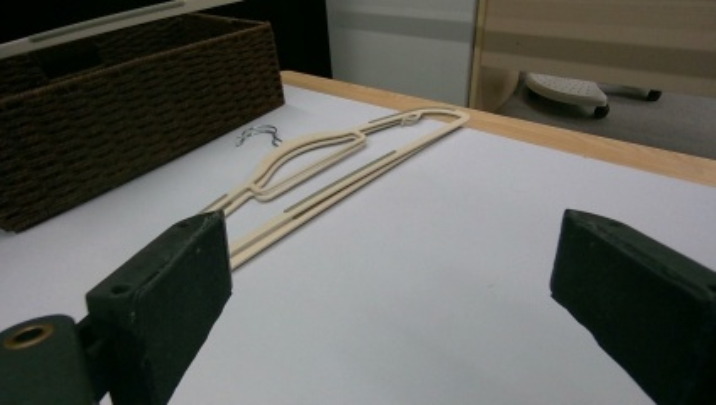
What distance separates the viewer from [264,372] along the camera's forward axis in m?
0.23

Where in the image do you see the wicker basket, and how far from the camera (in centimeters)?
(127, 83), 39.7 centimeters

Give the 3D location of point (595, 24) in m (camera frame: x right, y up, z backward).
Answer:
(0.770, 0.576, -1.179)

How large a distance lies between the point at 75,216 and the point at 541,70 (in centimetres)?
146.7

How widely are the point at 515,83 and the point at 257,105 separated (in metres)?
1.77

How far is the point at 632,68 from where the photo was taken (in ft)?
3.87

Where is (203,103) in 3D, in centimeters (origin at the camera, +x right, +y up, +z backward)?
(-19.8, 12.7, -47.1)

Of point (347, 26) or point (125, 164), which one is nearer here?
point (125, 164)

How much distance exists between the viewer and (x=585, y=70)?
126.5 cm

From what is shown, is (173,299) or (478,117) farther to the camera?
(478,117)

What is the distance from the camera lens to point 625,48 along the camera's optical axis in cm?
116.3

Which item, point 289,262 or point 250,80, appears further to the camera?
point 250,80

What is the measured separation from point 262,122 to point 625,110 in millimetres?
1844

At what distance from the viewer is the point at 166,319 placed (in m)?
0.07

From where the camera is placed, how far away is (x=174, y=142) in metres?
0.46

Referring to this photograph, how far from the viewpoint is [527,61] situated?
4.469 feet

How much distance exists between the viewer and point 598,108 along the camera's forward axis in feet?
5.46

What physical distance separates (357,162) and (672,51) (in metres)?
1.23
